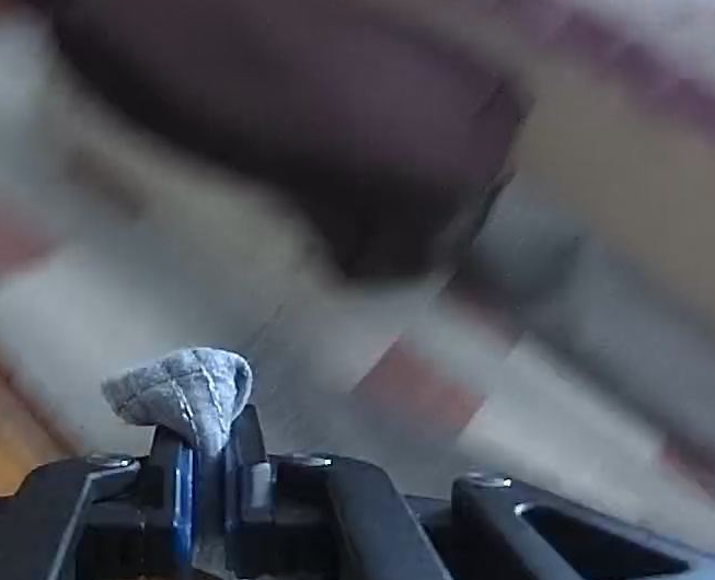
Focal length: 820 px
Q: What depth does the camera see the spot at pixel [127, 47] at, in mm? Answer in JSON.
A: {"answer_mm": 462}
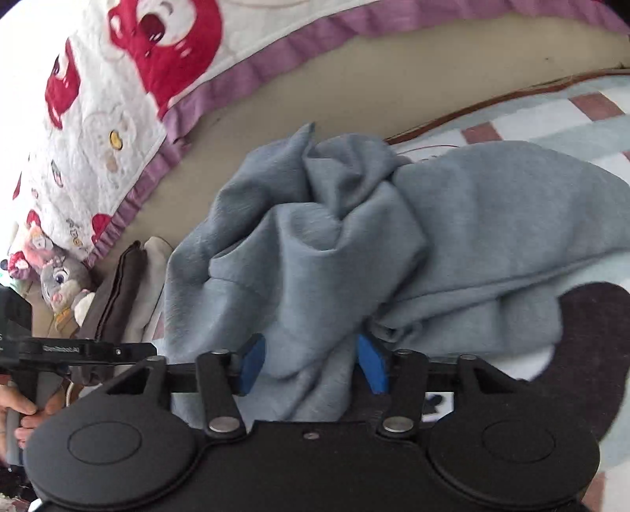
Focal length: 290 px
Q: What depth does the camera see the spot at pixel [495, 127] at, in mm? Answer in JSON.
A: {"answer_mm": 279}
